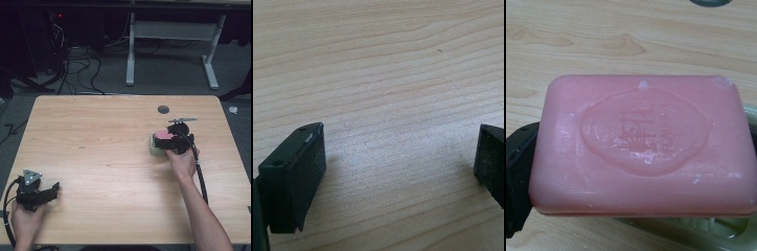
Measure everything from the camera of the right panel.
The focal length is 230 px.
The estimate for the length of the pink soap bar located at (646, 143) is 7.2 centimetres.
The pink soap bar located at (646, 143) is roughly 4.8 centimetres across.
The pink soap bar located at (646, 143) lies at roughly 7.3 centimetres from the camera.
